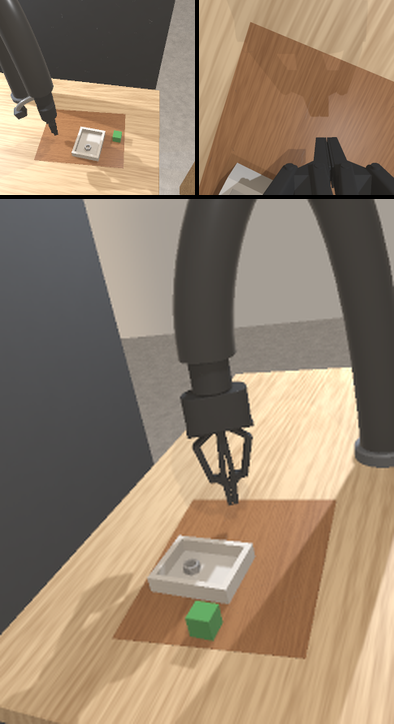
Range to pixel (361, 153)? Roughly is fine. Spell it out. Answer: One hundred eighty-one millimetres
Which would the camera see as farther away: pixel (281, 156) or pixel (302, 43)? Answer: Pixel (281, 156)
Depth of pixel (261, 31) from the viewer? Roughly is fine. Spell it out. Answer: One hundred sixty-two millimetres
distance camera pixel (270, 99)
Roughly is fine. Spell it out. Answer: One hundred seventy-five millimetres
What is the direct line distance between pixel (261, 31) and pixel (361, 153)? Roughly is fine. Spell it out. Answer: One hundred thirty-two millimetres
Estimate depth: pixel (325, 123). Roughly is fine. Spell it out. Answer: One hundred seventy-seven millimetres
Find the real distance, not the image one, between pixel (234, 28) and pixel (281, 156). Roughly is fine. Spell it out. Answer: One hundred fourteen millimetres
